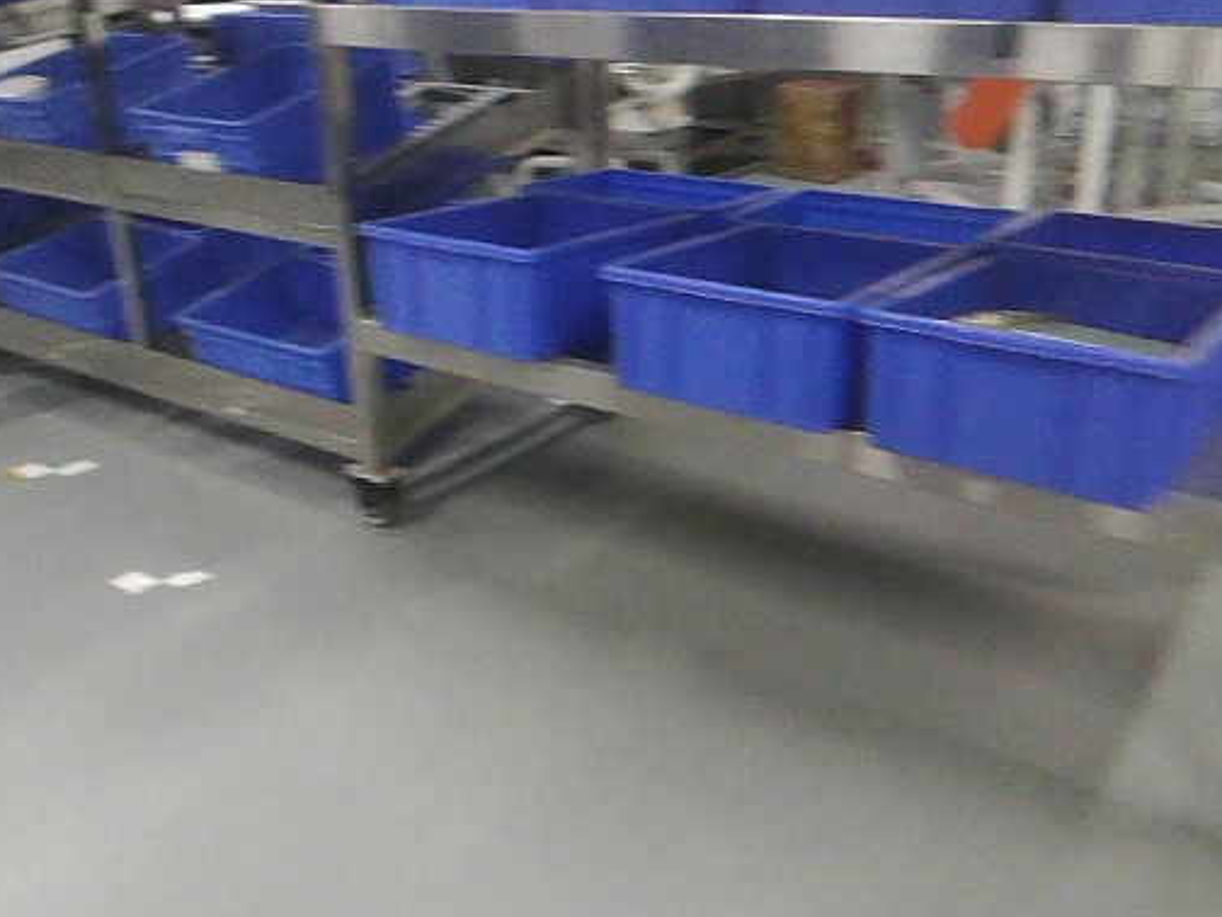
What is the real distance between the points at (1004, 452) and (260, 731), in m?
1.025
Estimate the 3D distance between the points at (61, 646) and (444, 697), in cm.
61.7
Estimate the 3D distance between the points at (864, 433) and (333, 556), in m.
1.061
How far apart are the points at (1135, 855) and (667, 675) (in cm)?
64.3
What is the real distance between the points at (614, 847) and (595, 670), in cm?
38.5
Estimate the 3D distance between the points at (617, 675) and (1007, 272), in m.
0.814
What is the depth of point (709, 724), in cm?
161.1
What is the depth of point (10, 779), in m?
1.540
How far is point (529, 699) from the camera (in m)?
1.694
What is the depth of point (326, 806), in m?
1.470
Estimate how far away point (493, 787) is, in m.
1.499
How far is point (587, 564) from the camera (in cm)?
206.2
